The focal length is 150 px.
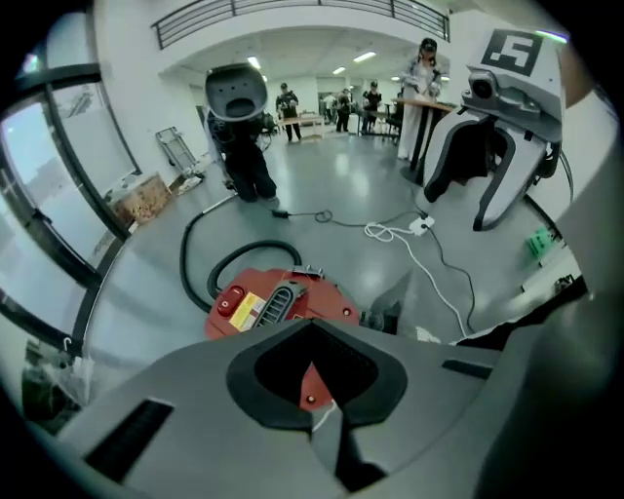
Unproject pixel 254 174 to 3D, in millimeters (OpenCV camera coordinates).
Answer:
(-476, -613, 1128)

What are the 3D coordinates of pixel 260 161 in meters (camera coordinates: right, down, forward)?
(-0.421, -0.718, 1.092)

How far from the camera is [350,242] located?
0.814m

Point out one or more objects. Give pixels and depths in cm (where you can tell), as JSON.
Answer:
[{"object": "white power strip", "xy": [420, 226], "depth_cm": 81.5}, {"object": "tall dark machine", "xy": [239, 126]}, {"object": "red vacuum cleaner", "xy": [283, 301], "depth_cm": 19.0}]

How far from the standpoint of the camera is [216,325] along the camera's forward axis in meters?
0.223

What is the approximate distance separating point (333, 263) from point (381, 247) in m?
0.284

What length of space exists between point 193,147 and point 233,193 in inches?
105.23

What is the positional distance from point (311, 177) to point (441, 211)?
1.194 metres

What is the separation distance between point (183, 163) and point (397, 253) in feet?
12.492

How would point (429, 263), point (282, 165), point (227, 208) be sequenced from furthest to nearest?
point (282, 165), point (227, 208), point (429, 263)

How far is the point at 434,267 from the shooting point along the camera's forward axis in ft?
2.065

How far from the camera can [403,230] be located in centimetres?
81.5

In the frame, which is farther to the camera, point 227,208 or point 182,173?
point 182,173

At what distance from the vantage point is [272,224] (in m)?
1.009

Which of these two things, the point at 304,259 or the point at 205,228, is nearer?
the point at 304,259

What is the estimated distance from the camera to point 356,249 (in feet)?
2.554

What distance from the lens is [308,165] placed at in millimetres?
1668

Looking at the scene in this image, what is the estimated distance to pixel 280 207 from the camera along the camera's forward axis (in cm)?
113.7
